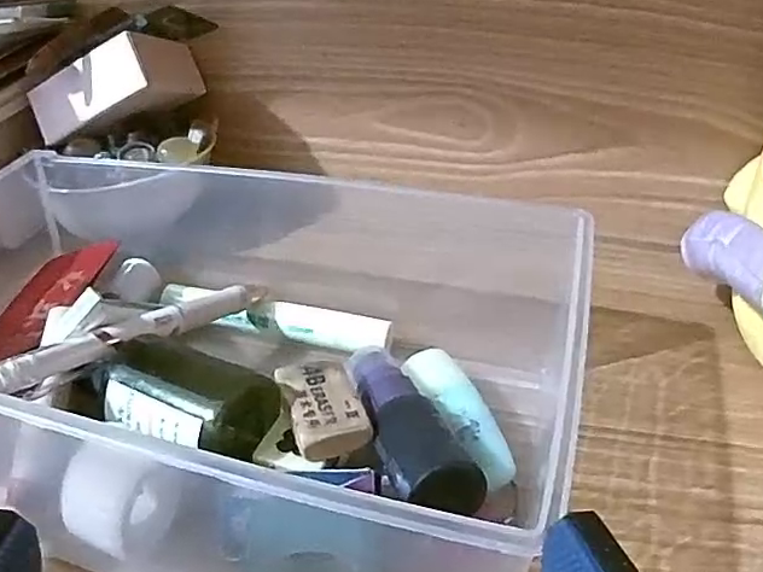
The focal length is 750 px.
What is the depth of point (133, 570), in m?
0.217
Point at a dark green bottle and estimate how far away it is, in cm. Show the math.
Position in the image: (169, 392)
Edge pixels: (100, 365), (269, 429)
Size in the image = sqrt((269 - 100)^2 + (429 - 365)^2) = 181 px
Actual size ≈ 6.3 cm
Distance = focal length * actual size / size in the image = 750 * 6.3 / 181 = 26.1 cm
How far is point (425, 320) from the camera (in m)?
0.311
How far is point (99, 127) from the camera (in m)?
0.382
